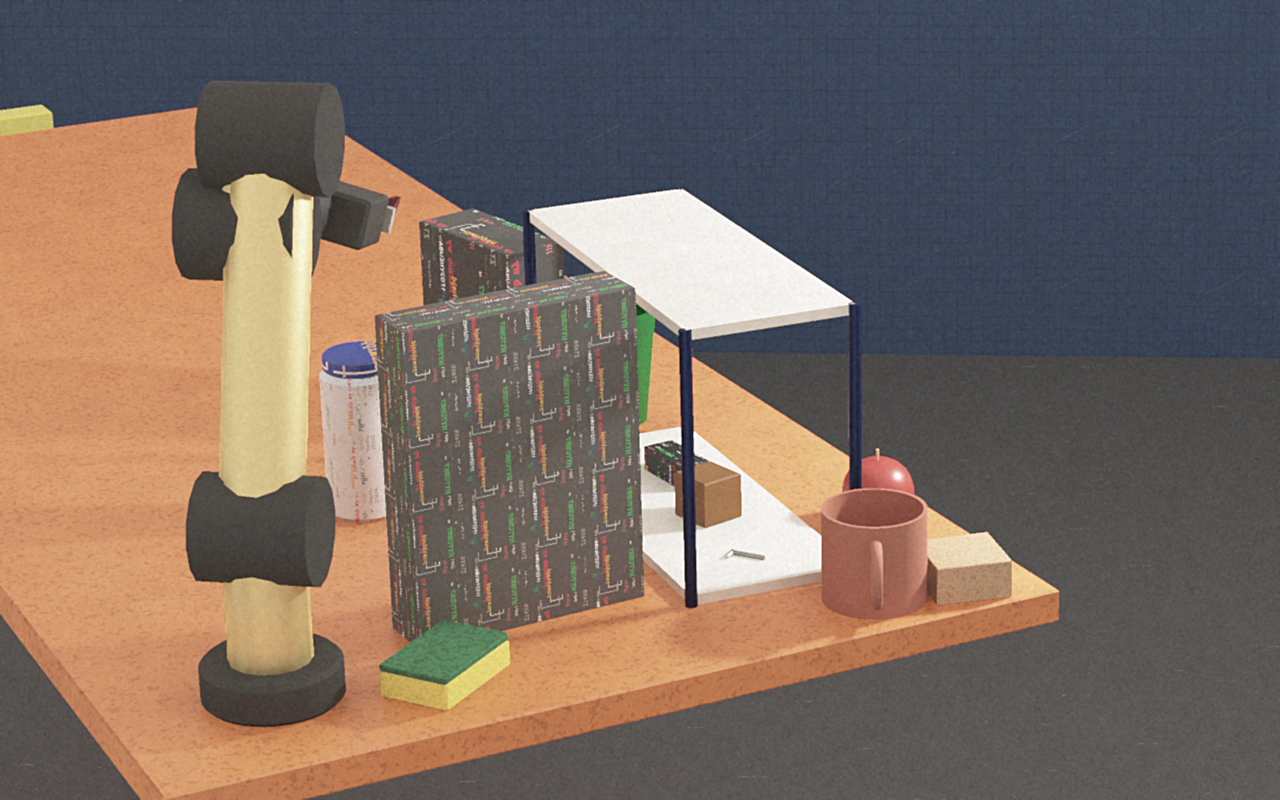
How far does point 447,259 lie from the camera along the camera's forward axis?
10.172 ft

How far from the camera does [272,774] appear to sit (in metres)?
2.444

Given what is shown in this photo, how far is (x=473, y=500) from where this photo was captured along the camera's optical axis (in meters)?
2.624

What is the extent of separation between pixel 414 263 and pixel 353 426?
77.8cm

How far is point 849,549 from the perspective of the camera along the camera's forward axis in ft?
8.734

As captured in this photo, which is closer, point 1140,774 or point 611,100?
point 1140,774

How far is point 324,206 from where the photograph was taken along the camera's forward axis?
8.543 feet

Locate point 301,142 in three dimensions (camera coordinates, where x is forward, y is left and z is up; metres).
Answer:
(2.454, 0.257, 0.196)

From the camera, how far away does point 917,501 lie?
2.707m

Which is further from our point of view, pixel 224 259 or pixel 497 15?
pixel 497 15

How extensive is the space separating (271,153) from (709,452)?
0.701m

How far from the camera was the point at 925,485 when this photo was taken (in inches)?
214.67

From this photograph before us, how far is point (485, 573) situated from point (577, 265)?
3.457 m

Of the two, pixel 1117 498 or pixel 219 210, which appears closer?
pixel 219 210

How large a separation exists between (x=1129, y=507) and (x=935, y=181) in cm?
88.6

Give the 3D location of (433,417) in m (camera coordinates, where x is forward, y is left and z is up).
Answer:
(2.583, 0.165, -0.014)

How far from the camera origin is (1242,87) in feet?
19.128
